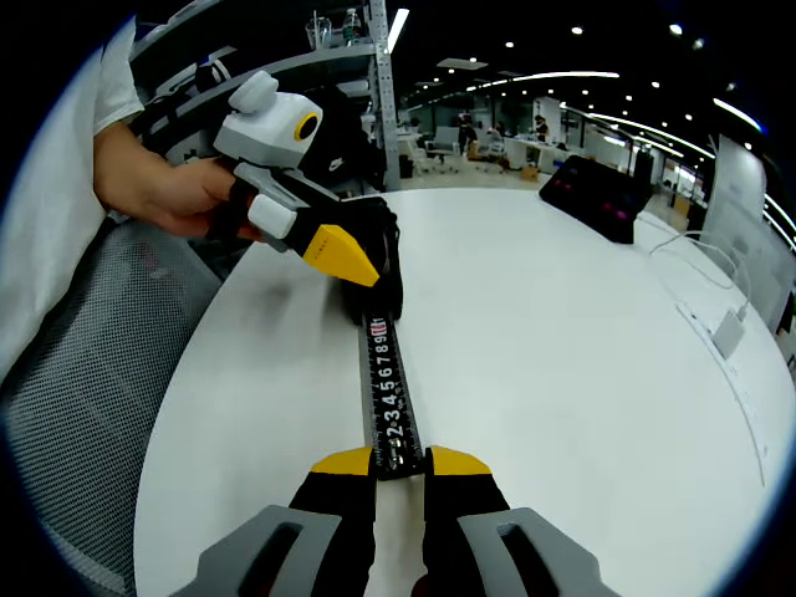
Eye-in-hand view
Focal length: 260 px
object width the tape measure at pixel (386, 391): 24 millimetres
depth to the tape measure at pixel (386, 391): 145 millimetres
